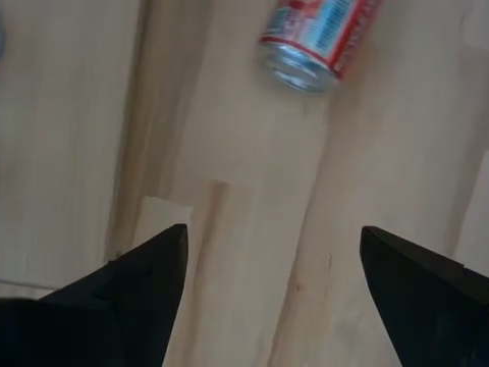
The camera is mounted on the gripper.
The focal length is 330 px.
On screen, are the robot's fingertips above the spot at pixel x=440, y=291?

Yes.

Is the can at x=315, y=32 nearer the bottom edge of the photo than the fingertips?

No.

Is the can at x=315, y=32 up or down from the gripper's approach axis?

It's up in the gripper's frame.

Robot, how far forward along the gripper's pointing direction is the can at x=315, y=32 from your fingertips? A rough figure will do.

5 inches ahead.

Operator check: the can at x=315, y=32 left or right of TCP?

Right for the can at x=315, y=32.

